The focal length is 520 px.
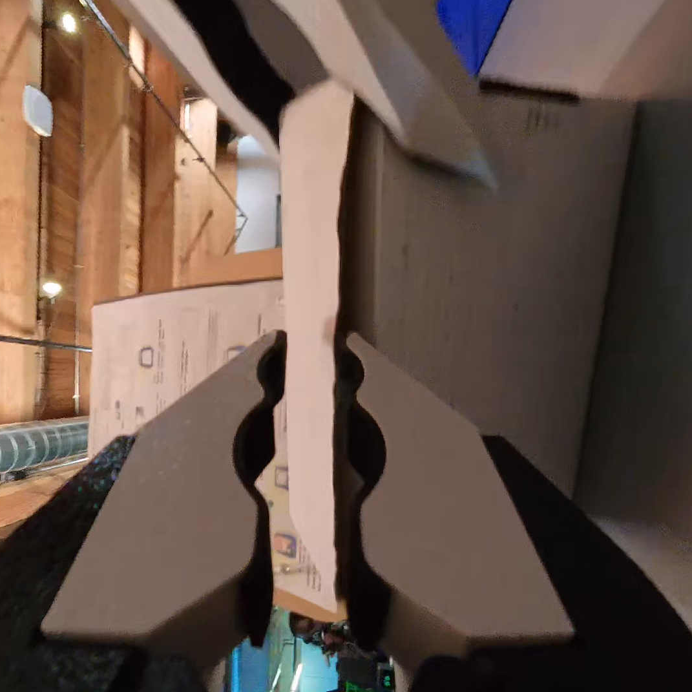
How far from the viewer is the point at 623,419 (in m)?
0.178

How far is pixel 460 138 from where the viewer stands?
13.0 centimetres

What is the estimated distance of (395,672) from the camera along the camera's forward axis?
0.087 m

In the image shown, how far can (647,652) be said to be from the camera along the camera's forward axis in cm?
6.2

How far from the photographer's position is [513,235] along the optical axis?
16.2 centimetres

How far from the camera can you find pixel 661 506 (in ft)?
0.497

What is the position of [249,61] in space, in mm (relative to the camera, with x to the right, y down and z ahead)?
(-31, -87, 169)

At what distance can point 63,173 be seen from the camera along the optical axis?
14.285 feet

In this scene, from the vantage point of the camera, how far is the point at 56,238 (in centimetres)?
423.1

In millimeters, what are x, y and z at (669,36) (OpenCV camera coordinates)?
(93, -89, 169)

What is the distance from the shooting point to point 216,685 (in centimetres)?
7.3

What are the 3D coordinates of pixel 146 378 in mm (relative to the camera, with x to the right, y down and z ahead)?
(-239, 41, 598)
